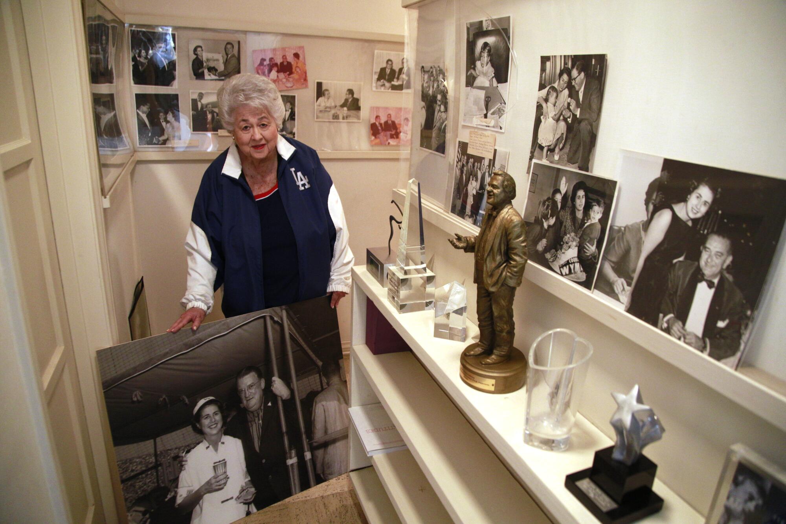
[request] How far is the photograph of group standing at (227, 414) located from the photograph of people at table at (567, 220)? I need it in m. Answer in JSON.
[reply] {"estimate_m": 1.04}
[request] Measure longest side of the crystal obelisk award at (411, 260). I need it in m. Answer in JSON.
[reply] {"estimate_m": 0.29}
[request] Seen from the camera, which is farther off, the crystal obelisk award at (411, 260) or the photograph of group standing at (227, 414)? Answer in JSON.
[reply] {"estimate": "photograph of group standing"}
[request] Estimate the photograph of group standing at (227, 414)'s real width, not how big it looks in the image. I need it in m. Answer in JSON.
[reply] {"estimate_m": 0.63}
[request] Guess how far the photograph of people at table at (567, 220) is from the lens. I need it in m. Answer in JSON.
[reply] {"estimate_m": 1.09}
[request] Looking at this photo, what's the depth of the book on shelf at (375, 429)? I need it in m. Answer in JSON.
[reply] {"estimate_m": 1.67}
